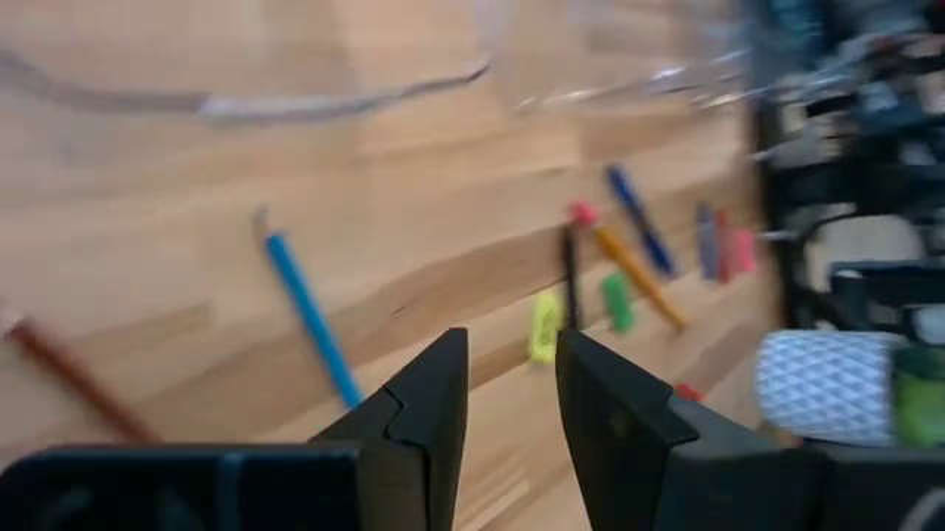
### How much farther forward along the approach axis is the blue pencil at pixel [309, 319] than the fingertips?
Projected onto the approach axis, the distance from the fingertips to the blue pencil at pixel [309, 319] comes to 129 mm.

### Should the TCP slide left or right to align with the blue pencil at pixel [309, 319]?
Relative to my fingers, the blue pencil at pixel [309, 319] is on my left.

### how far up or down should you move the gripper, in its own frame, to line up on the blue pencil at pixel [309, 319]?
The TCP, moving up or down in gripper coordinates to center on the blue pencil at pixel [309, 319], needs to go 54 mm down.

